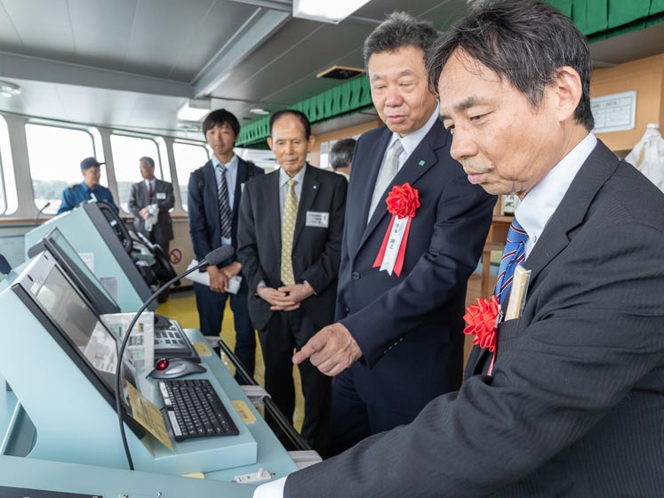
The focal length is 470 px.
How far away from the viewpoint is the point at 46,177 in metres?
7.49

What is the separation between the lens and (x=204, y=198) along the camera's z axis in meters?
3.13

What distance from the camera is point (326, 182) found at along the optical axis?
7.77ft

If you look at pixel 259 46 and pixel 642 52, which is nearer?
pixel 642 52

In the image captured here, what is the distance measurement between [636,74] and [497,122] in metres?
3.76

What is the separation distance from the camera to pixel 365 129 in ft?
22.2

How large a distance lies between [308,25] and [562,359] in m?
3.83

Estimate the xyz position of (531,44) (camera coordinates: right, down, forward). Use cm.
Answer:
(28, -28, 65)

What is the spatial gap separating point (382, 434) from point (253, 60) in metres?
4.69

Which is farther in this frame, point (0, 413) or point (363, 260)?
point (363, 260)

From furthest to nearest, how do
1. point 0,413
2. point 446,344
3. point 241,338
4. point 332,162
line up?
point 332,162 → point 241,338 → point 446,344 → point 0,413

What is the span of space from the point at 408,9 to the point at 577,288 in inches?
135

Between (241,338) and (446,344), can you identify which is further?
(241,338)

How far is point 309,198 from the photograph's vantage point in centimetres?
234

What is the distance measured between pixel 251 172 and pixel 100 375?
2389 millimetres

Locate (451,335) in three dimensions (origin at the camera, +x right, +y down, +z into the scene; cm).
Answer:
(37, 27, 145)

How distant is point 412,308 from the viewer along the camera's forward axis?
132 cm

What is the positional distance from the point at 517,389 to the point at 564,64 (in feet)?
1.47

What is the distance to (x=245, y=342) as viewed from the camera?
9.87 feet

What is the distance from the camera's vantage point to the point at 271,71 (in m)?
5.17

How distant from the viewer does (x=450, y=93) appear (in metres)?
0.72

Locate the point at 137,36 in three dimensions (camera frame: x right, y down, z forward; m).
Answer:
(-1.84, -2.00, 4.51)

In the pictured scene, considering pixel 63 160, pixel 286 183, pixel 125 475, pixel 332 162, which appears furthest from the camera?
pixel 63 160
